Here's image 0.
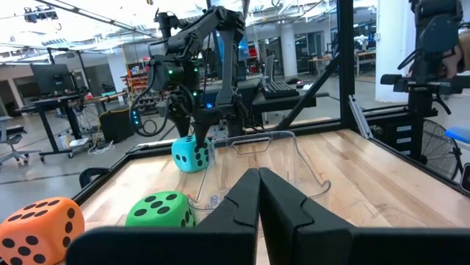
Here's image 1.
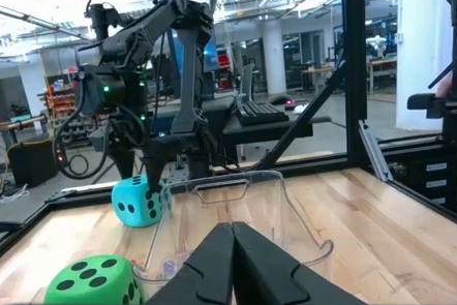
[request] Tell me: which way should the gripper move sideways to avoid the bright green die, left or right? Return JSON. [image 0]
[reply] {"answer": "right"}
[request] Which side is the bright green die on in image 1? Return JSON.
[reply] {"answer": "left"}
